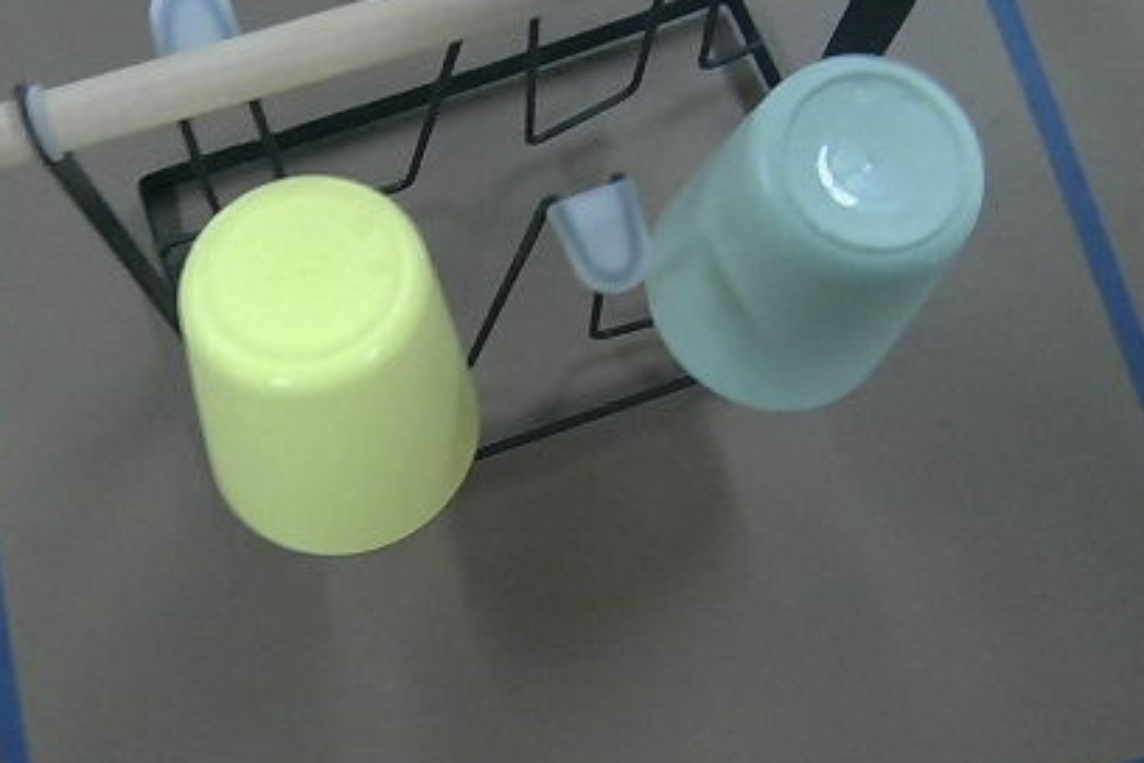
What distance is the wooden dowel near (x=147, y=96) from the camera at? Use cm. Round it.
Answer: I'd say 29 cm.
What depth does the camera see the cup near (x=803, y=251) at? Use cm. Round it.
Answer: About 31 cm.
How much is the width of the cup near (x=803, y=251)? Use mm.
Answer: 63 mm or so.
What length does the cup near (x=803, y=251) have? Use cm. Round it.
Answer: Around 10 cm, longest side.
